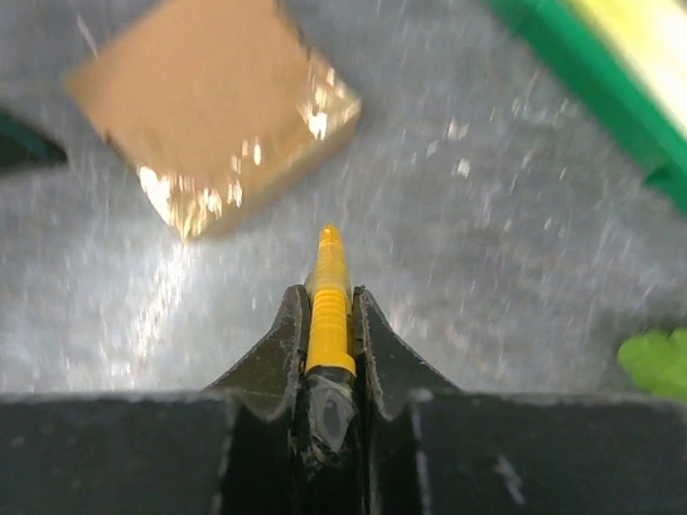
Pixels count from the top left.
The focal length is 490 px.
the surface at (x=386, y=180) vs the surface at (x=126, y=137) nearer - The surface at (x=126, y=137).
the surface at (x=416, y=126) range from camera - 12.0 inches.
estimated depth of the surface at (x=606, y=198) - 12.2 inches.
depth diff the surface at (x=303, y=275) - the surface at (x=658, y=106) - 2.5 inches.
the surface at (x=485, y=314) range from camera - 12.3 inches.
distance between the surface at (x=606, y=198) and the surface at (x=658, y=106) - 3.0 inches.
